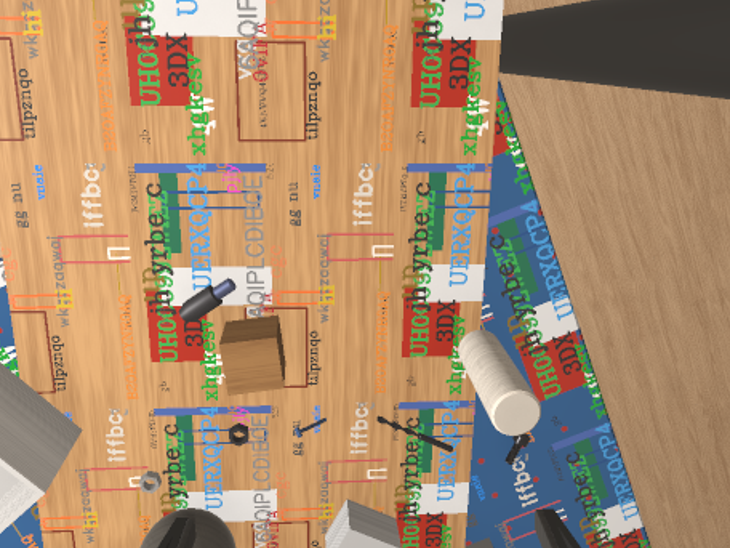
[request] Which one is farther, camera-wise: the cylinder @ (498, 383) or the nut @ (239, 430)?
[reply] nut
[request] Depth of the bolt @ (300, 431) from the viewer (cm)? Digits only.
[reply] 46.3
[request] What's the length of the vector from the plug @ (205, 300) to the cylinder @ (498, 383) (cm)? Digits only.
[reply] 18.8
[request] please estimate depth for the surface at (258, 302)
Answer in cm. Digits only.
[reply] 43.4
